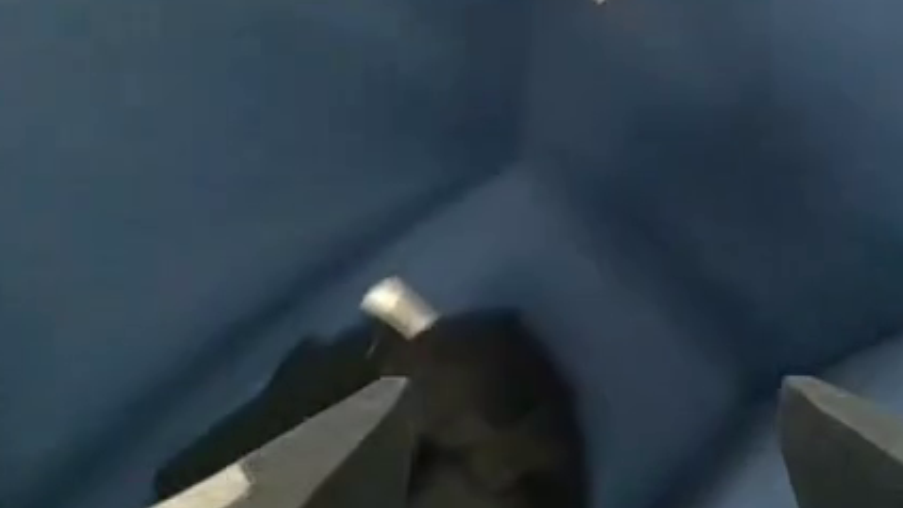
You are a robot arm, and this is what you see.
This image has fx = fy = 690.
Could you work out how far sideways the hand needs to shift to line up with the black soft garment at (470, 479)? (Unit: inches)
Left: 1.6 inches.

Teleop question: on the wrist feed, do I drive up or down to aim at the black soft garment at (470, 479)?
Down.

Teleop check — nudging the hand 3 inches forward, would it still be short of the black soft garment at (470, 479)?
Yes.

